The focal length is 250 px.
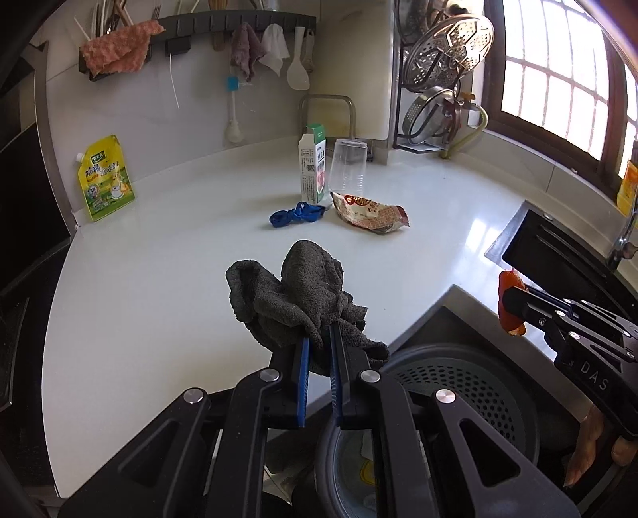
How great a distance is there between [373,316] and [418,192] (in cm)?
32.8

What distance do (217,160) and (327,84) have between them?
1.137 feet

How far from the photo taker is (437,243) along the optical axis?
1.009 feet

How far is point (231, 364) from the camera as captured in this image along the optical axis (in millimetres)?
177

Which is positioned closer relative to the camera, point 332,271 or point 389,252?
point 332,271

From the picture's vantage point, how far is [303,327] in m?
0.112

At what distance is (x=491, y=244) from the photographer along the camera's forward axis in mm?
310

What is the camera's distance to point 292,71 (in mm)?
479

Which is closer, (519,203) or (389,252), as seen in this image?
(389,252)

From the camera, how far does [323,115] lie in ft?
1.795

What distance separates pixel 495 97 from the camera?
539mm

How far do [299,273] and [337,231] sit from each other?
0.638ft

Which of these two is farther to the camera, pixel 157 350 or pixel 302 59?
pixel 302 59

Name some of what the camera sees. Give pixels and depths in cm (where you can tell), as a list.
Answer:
- dark grey rag (295, 295): 12.9 cm
- grey perforated trash bin (458, 382): 27.9 cm
- clear cup (349, 167)
- yellow pouch (104, 177)
- white counter (159, 279): 25.0 cm
- cutting board stand (353, 119): 47.3 cm

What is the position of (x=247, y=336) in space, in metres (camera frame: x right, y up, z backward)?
(-0.062, -0.060, -0.199)

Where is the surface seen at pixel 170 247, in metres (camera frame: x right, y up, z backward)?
(-0.209, 0.027, -0.297)

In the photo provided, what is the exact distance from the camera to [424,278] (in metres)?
0.255

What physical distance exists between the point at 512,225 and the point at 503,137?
0.430 m
